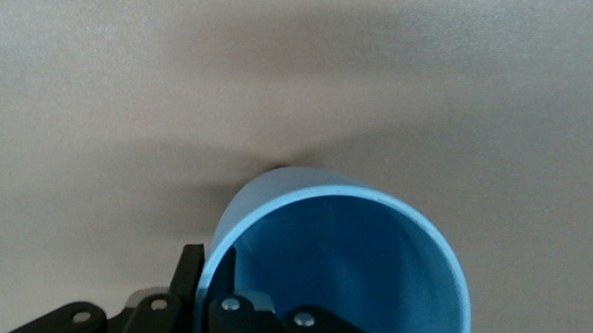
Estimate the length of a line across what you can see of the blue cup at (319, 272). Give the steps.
Real size ≈ 7.9 cm
Opposite edges: (203, 270), (463, 276)
Apparent size = √((463 − 203)² + (276 − 270)²) = 260 px
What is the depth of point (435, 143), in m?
0.216
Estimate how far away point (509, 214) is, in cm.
22.4
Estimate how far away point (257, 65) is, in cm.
20.8
